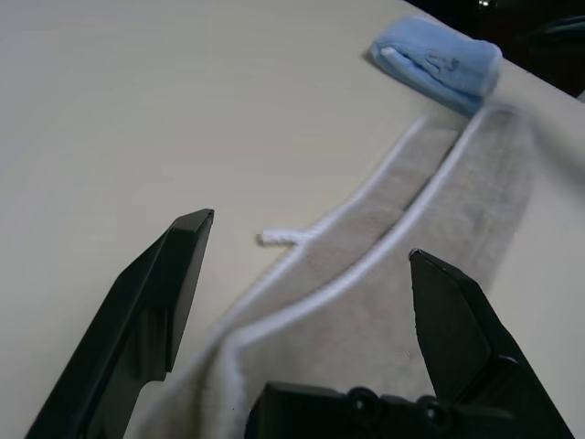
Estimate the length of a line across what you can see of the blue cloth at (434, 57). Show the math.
Actual size: about 14.1 cm
Opposite edges: (384, 32), (494, 87)
Size in pixels = sqrt((494 - 384)^2 + (87 - 32)^2) = 123 px
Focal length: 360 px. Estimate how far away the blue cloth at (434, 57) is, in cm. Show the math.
Depth = focal length * actual size / size in pixels = 360 * 14.1 / 123 = 41.3 cm
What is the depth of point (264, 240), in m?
0.253
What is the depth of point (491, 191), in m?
0.357
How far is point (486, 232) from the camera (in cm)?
32.0
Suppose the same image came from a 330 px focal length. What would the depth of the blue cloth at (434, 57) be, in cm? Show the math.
Depth = focal length * actual size / size in pixels = 330 * 14.1 / 123 = 37.8 cm
